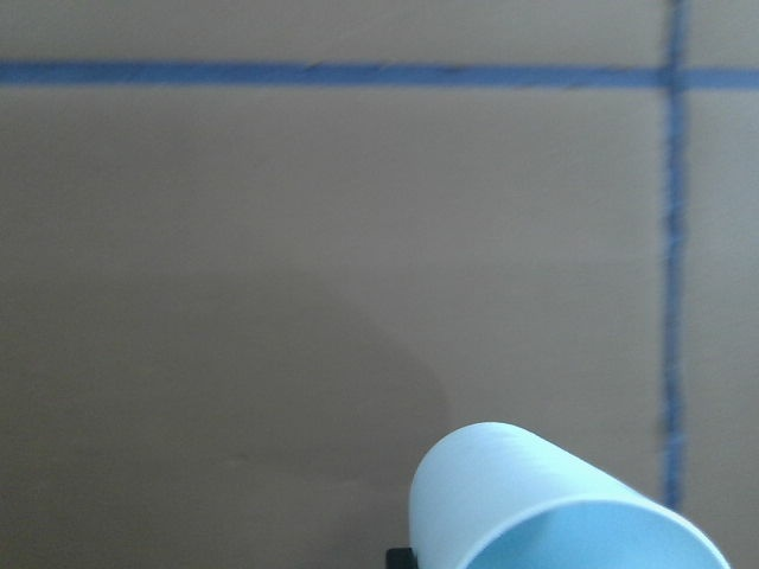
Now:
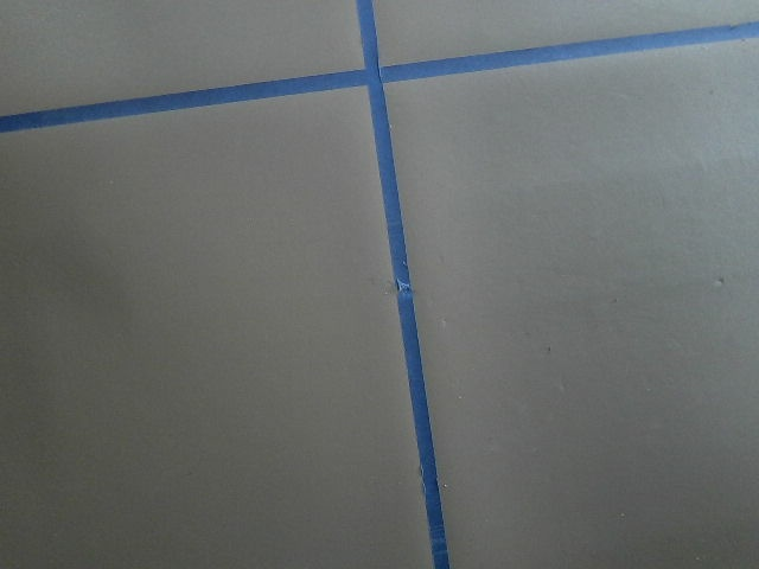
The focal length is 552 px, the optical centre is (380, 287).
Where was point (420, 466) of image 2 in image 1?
out of view
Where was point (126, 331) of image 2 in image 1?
out of view
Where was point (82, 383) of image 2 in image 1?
out of view
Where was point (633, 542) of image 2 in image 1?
out of view
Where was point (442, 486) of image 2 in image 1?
out of view
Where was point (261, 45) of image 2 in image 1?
out of view
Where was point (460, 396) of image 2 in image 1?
out of view
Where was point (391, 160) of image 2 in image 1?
out of view
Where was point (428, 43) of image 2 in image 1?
out of view
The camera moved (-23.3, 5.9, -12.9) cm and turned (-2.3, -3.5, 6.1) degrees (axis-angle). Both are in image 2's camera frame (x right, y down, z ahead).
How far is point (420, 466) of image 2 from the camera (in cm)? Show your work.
Match in image 1: out of view, so can't triangulate
Estimated depth ≈ 35.3 cm
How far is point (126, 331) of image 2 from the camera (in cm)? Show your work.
Match in image 1: out of view, so can't triangulate
Estimated depth ≈ 34.3 cm
